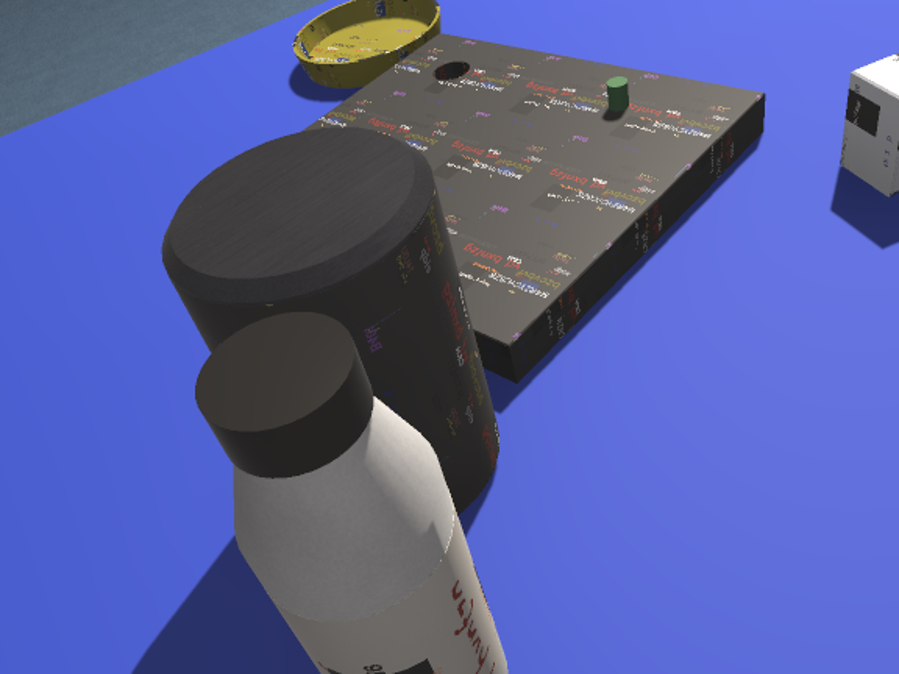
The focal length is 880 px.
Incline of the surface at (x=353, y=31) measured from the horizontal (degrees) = 2
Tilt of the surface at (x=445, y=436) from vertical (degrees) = 0
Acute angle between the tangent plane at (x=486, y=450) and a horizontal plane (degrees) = 90
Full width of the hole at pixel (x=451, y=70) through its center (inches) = 0.8
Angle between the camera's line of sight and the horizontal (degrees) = 42
